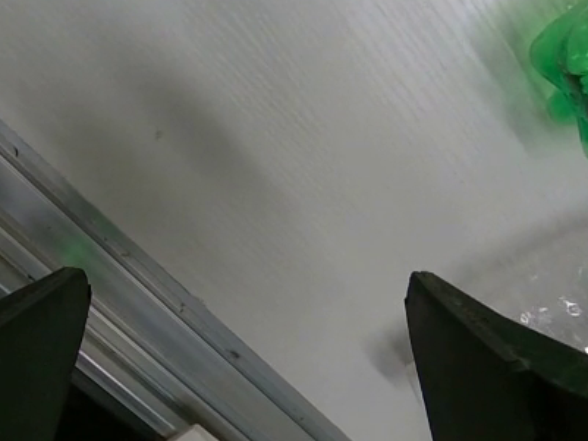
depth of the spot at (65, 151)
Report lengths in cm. 24.6 centimetres
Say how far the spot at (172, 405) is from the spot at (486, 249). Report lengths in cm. 18.6 centimetres
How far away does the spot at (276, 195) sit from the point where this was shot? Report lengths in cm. 25.9 centimetres
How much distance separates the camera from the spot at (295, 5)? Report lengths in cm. 22.4 centimetres
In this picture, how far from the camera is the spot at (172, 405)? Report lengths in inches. 12.5 inches
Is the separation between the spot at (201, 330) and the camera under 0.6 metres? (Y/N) Y
